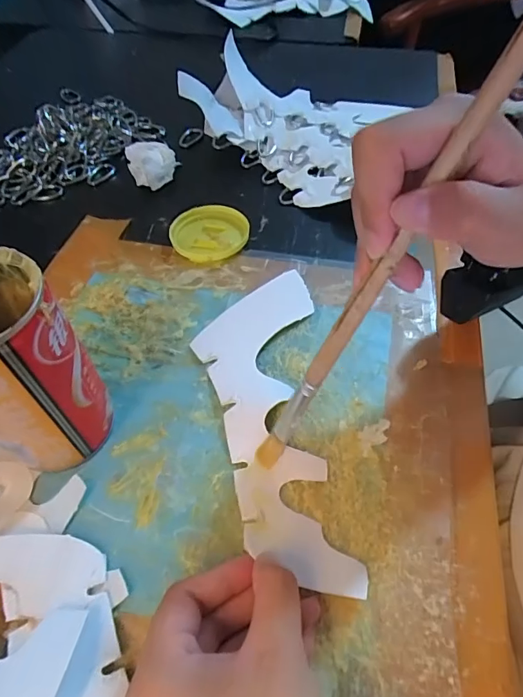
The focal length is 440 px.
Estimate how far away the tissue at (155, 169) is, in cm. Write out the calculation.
Endpoints: (126, 164), (179, 164)
Actual size ≈ 5.0 cm
Size in the image = 179 - 126 = 53 px
Distance = focal length * actual size / size in the image = 440 * 5.0 / 53 = 41.5 cm
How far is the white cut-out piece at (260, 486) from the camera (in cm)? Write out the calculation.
Endpoints: (278, 275), (344, 598)
Actual size ≈ 20.9 cm
Size in the image = sqrt((344 - 278)^2 + (598 - 275)^2) = 330 px
Distance = focal length * actual size / size in the image = 440 * 20.9 / 330 = 27.9 cm
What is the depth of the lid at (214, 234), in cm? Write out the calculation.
Endpoints: (168, 234), (249, 234)
Actual size ≈ 6.9 cm
Size in the image = 249 - 168 = 81 px
Distance = focal length * actual size / size in the image = 440 * 6.9 / 81 = 37.5 cm
